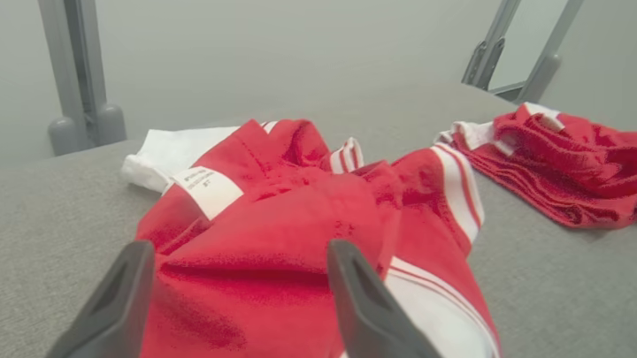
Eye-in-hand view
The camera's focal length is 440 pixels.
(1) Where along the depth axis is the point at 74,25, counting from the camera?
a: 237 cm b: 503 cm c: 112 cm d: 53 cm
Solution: d
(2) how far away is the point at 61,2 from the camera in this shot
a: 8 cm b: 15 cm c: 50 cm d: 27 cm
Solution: c
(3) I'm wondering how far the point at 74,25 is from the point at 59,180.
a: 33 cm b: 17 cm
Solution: a
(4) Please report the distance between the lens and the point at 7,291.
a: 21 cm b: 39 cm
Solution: a
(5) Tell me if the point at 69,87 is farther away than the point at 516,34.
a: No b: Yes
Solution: a
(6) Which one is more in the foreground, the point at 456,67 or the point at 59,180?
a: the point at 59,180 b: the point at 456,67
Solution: a
